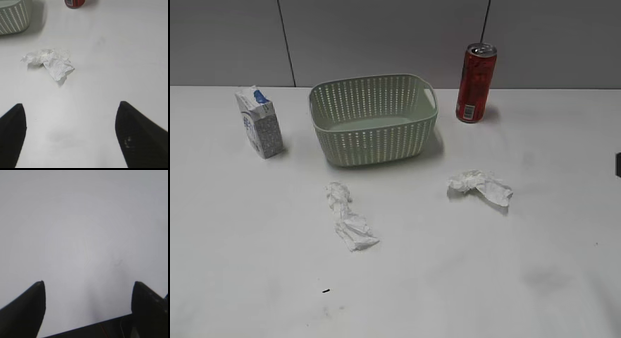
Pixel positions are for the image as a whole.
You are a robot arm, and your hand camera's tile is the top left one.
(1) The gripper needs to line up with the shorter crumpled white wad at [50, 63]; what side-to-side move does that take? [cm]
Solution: left: 4.0 centimeters
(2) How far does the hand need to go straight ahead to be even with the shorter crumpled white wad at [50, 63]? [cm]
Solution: 25.5 centimeters
